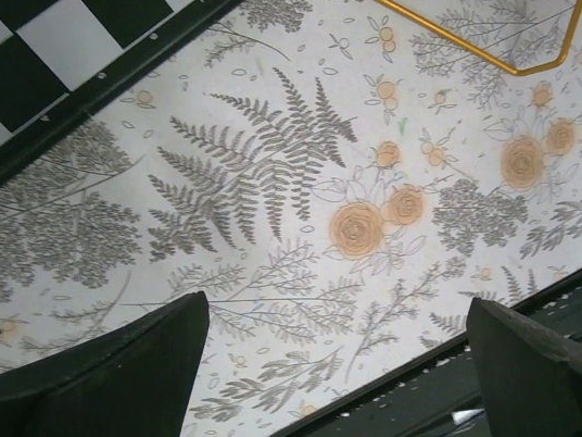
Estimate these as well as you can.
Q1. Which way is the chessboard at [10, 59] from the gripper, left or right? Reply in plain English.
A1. To bring the tool in line with the chessboard, nudge it left.

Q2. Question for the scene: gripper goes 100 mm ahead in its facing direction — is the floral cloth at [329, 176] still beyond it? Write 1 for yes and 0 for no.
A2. 1

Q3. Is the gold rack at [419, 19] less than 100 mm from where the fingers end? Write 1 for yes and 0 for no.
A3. 0

